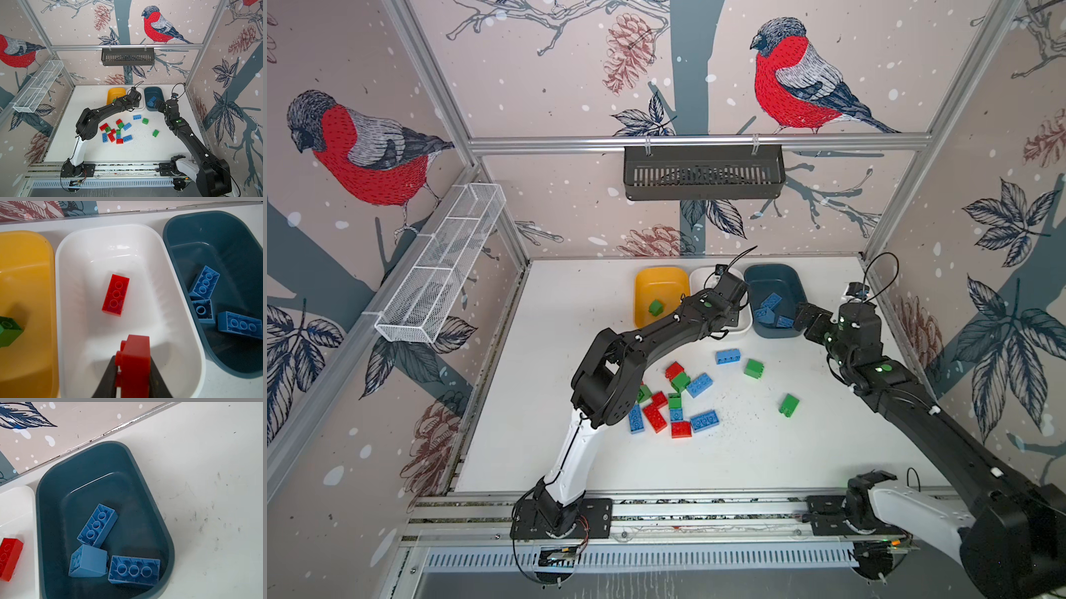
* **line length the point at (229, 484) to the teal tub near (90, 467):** 219mm.
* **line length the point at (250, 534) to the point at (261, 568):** 41mm.
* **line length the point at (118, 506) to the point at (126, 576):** 115mm.
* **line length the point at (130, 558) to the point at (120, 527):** 62mm.
